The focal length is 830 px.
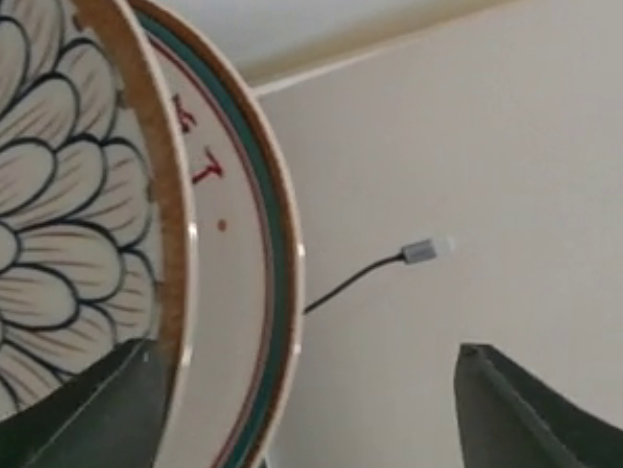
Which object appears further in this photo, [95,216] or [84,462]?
[95,216]

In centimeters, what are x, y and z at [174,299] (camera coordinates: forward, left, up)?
(16.8, 2.8, -1.3)

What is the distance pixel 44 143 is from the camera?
7.37 inches

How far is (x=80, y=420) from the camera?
101 millimetres

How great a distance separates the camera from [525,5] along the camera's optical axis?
880 mm

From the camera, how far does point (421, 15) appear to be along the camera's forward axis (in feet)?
3.023

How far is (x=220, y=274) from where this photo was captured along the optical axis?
0.240 metres

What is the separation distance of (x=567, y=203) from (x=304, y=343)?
1.047ft

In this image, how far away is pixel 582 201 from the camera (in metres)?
0.842

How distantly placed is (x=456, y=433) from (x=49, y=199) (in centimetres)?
73.7

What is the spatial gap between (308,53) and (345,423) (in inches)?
16.31

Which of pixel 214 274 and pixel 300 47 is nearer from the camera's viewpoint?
pixel 214 274

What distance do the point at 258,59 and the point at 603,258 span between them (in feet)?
1.404

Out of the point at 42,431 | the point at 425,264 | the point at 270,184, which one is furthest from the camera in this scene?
the point at 425,264

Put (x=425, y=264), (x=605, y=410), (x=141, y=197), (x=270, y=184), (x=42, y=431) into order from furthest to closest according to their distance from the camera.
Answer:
(x=425, y=264)
(x=605, y=410)
(x=270, y=184)
(x=141, y=197)
(x=42, y=431)

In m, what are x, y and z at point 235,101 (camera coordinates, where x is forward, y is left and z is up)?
(0.242, 0.022, 0.039)

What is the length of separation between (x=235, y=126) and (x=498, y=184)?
0.667m

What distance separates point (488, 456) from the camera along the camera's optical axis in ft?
0.387

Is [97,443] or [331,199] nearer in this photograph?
[97,443]

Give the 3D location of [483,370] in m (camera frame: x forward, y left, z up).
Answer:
(0.124, -0.026, -0.021)

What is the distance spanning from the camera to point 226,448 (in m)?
0.231

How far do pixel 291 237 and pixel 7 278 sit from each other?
0.253ft

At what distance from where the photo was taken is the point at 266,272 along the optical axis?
23.4cm
